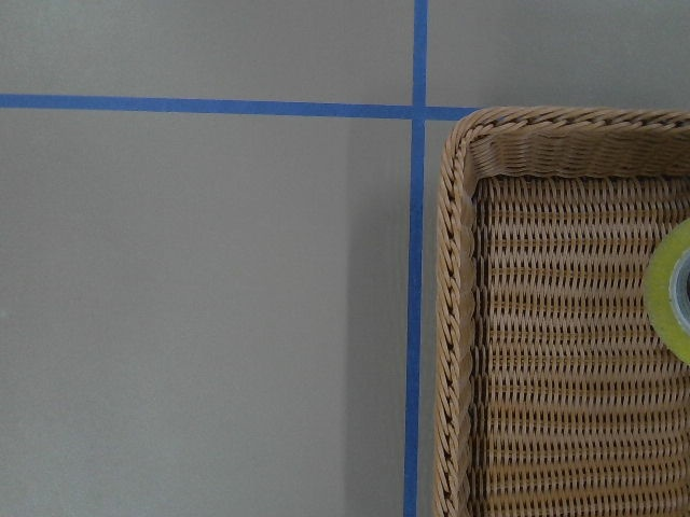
| the tape at (673, 291) camera distance (inches) | 12.5 |
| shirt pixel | Not in this picture |
